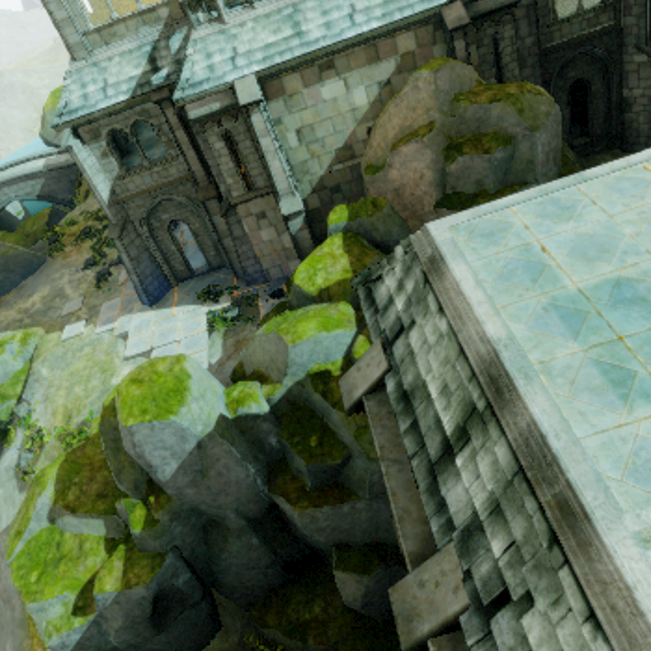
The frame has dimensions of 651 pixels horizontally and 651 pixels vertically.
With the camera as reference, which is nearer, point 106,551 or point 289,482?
point 289,482

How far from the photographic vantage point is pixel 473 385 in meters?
7.24

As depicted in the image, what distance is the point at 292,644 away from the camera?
17.0 m

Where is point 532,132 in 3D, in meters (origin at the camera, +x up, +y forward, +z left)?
(5.75, 17.21, -6.10)

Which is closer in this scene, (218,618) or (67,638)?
(67,638)

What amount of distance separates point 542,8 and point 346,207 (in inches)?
423

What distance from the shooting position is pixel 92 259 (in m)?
30.6

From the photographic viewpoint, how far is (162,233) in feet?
80.7

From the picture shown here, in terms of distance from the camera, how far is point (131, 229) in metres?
23.7

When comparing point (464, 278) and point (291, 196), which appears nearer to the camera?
point (464, 278)

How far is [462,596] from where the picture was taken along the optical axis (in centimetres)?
672

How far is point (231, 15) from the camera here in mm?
18096

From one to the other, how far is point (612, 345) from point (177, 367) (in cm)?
1051

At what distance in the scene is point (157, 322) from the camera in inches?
971

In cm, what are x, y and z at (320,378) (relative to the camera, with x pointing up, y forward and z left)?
(-122, 1502, 14)

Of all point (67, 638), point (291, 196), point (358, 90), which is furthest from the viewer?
point (291, 196)

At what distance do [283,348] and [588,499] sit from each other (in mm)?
10404

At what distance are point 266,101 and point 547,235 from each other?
13.7 m

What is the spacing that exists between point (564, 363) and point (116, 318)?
2266cm

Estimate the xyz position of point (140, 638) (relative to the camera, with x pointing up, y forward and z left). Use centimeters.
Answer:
(-790, 1620, 479)

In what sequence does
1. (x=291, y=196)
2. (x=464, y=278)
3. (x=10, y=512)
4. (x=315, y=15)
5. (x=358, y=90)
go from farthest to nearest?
(x=10, y=512)
(x=291, y=196)
(x=358, y=90)
(x=315, y=15)
(x=464, y=278)

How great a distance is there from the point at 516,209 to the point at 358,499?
8405mm

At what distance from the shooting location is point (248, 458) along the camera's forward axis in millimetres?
14959
